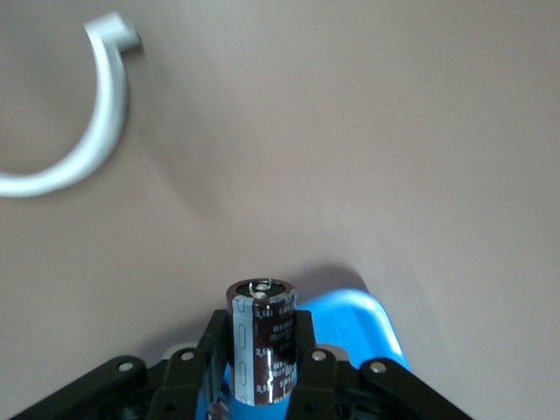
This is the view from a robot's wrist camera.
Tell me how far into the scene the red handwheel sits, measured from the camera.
red handwheel not visible
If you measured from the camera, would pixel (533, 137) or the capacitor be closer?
the capacitor
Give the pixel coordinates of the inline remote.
not found
